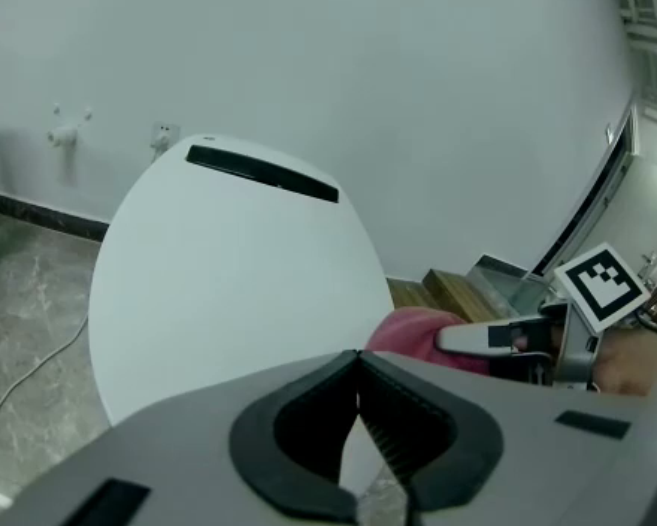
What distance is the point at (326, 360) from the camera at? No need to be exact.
4 inches.
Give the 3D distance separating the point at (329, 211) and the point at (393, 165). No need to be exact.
18 inches.
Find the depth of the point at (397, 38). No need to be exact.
18 inches.
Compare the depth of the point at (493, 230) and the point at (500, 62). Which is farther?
The point at (493, 230).
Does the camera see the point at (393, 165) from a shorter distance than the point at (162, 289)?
No.
